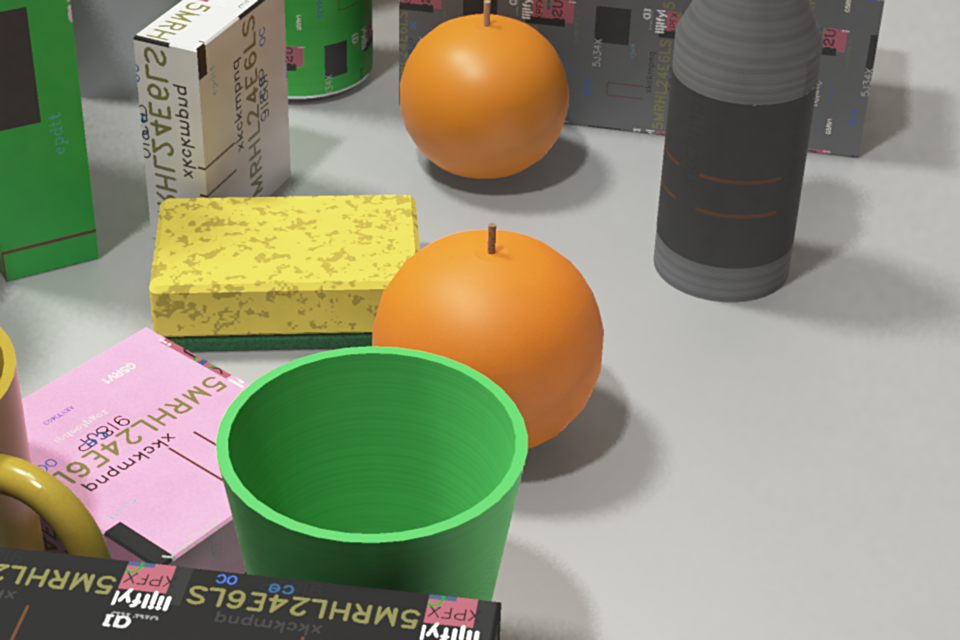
- Calculate the distance from the box at (214, 101) to the spot at pixel (202, 503). (in cm)
- roughly 19.0cm
- Order the box at (214, 101) and the spot at pixel (431, 573) by distance to the camera: which is closest?
- It's the spot at pixel (431, 573).
- Distance to the spot at pixel (53, 185) exceeds distance to the spot at pixel (202, 503) by how much? (in cm)
- Depth difference is 13.3cm.
